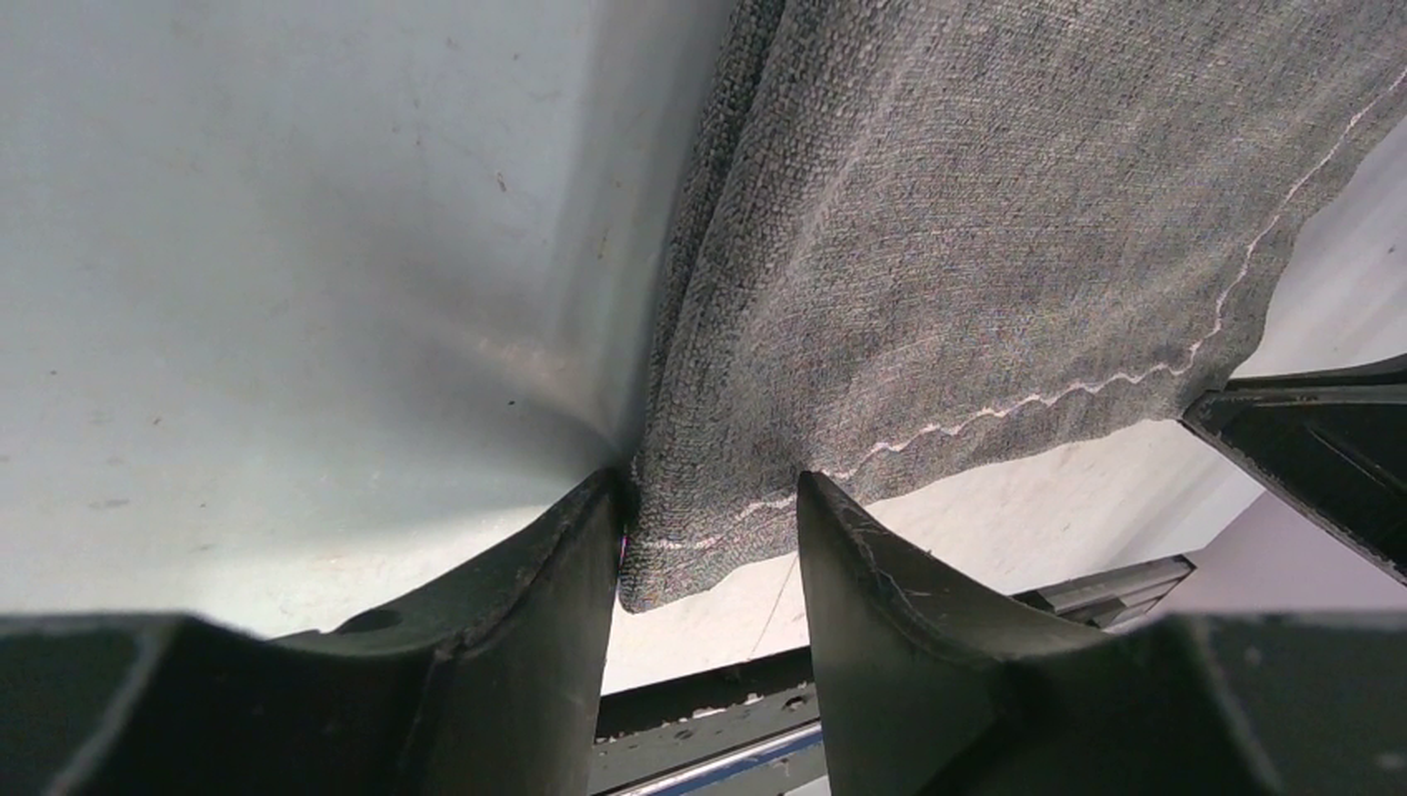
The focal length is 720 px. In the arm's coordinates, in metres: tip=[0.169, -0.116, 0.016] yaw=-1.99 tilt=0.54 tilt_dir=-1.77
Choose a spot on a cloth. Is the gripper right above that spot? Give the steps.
Cloth: at (1009, 183)
Spot straight below the gripper: (699, 486)
Gap right in the image ≈ 0.078 m
Gap up in the image ≈ 0.046 m
Image right, in the arm's axes = (cos(yaw), sin(yaw)) = (cos(-1.99), sin(-1.99)) = (-0.407, -0.913)
Image up, in the arm's axes = (-sin(yaw), cos(yaw)) = (0.913, -0.407)
Move = gap right × image right + gap up × image up = 0.078 × (-0.407, -0.913) + 0.046 × (0.913, -0.407) = (0.010, -0.090) m
Target = tip + move = (0.169, -0.116) + (0.010, -0.090) = (0.179, -0.206) m
Distance to move = √(0.010² + (-0.090)²) = 0.091 m
Lined up (within 0.02 m)? 0.091 ≥ 0.02, so no
